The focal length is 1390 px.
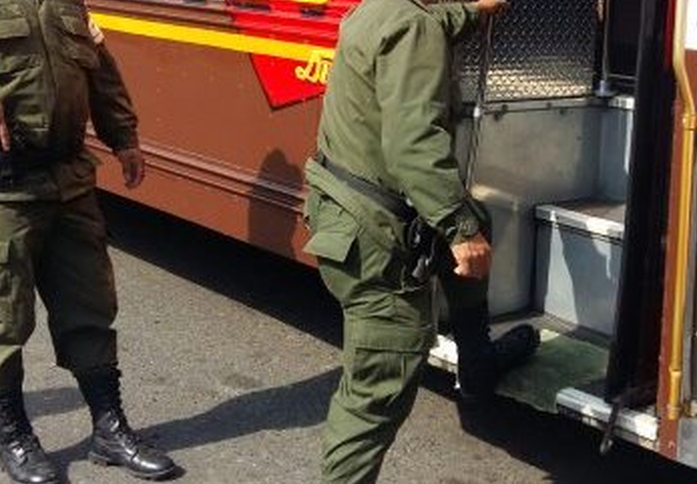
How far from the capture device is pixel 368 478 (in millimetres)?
3241

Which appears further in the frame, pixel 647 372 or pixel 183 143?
pixel 183 143

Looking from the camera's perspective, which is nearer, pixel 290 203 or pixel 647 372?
pixel 647 372

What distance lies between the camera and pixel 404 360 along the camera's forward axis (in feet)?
10.6

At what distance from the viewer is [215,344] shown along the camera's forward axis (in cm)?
528

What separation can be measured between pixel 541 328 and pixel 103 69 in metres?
1.55

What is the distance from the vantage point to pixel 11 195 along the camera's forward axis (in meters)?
3.86

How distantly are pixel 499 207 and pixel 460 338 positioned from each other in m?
0.47

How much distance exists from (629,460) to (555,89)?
117 cm

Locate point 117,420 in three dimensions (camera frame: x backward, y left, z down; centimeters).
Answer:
(-416, 69, 53)

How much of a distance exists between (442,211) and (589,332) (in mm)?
1252

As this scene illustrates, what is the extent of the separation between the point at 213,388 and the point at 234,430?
1.30 ft

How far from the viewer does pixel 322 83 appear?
4.28 meters

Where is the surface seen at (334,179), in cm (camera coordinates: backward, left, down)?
(-331, 3, -15)

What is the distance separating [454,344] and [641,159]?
0.85 metres

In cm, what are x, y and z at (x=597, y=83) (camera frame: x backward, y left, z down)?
(-453, -82, -52)

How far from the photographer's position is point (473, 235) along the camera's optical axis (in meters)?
3.09

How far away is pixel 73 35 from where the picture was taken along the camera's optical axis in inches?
156

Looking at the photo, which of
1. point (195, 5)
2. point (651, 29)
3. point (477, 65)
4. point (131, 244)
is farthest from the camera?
point (131, 244)

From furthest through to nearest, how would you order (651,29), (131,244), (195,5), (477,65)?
(131,244) > (195,5) > (477,65) > (651,29)

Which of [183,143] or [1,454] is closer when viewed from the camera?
[1,454]

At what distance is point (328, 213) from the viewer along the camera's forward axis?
331 centimetres

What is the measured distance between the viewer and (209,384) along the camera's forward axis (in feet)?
16.0
